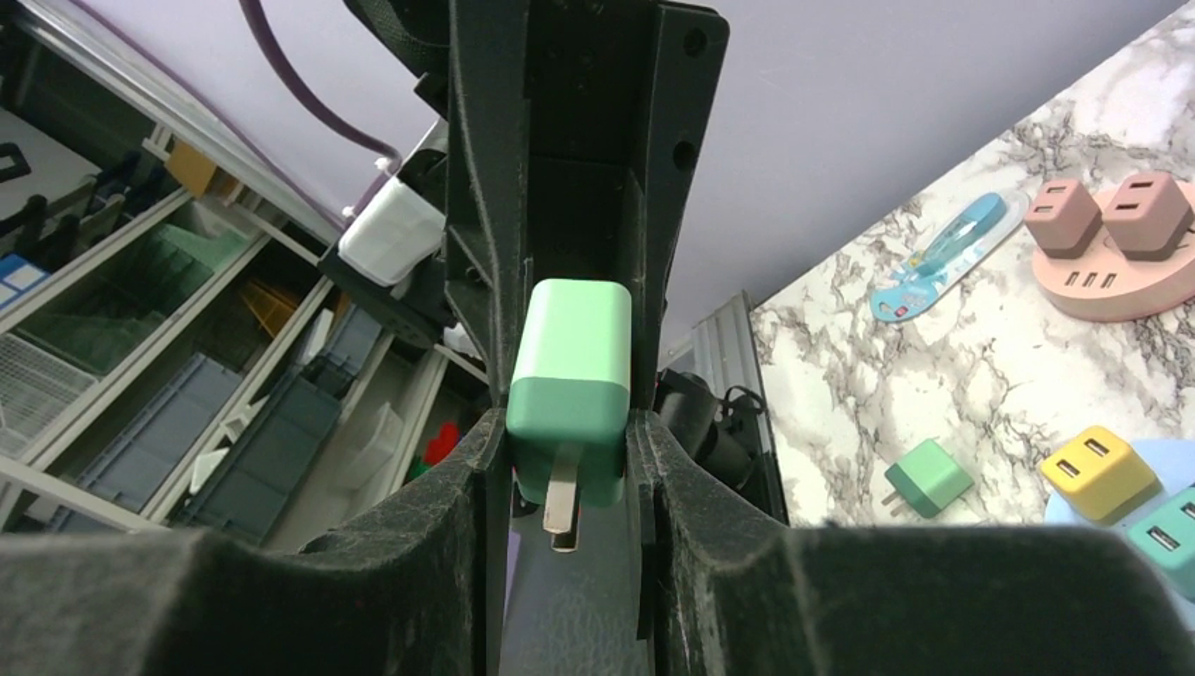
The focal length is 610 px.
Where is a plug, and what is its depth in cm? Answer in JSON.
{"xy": [1097, 472], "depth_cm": 32.1}
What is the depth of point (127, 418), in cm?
182.8
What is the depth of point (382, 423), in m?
2.493
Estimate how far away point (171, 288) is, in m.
2.136
